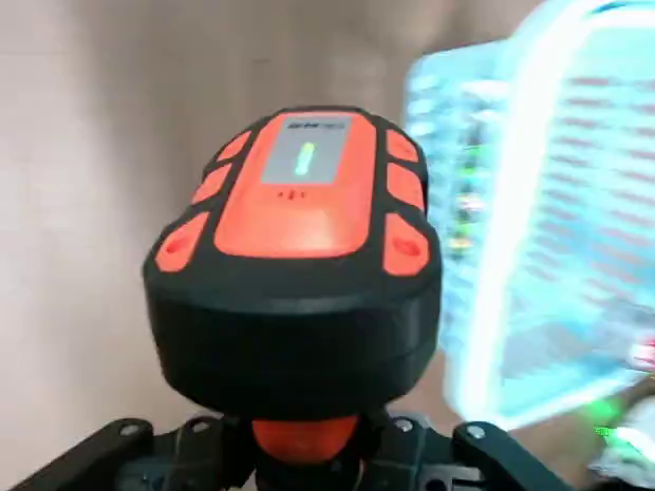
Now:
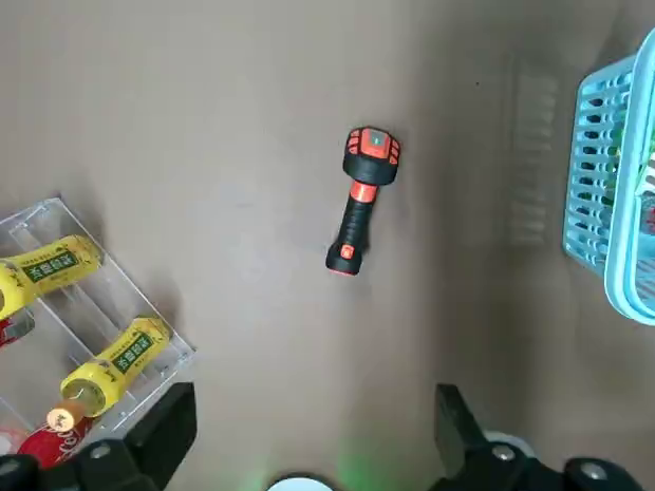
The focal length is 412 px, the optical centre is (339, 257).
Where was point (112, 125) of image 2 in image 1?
out of view
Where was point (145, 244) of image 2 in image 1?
out of view
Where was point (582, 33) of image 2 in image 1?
out of view
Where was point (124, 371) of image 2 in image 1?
out of view
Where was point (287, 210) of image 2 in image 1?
out of view
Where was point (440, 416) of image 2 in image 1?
on the gripper
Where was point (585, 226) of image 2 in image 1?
hidden
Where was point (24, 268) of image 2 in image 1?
out of view
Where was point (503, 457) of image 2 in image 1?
on the gripper
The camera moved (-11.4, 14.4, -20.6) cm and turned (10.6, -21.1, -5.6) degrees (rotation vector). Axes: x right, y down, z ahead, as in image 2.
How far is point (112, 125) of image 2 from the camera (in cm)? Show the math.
Match in image 1: out of view, so can't triangulate
Depth ≈ 56.9 cm
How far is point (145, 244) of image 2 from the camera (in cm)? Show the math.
Match in image 1: out of view, so can't triangulate
Depth ≈ 61.3 cm
